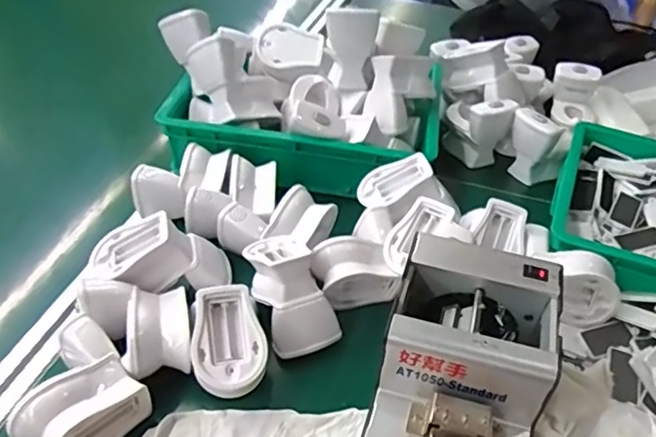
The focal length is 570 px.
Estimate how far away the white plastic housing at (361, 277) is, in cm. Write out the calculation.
Endpoints: (313, 276), (400, 276)
Real span ~ 9.1 cm
Span in the image = 400 - 313 = 87 px
Depth = focal length * real span / span in the image = 570 * 9.1 / 87 = 59.6 cm
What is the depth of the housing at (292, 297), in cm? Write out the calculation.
Endpoints: (268, 237), (313, 353)
Real span ~ 12.2 cm
Span in the image = sqrt((313 - 268)**2 + (353 - 237)**2) = 124 px
Depth = focal length * real span / span in the image = 570 * 12.2 / 124 = 56.1 cm
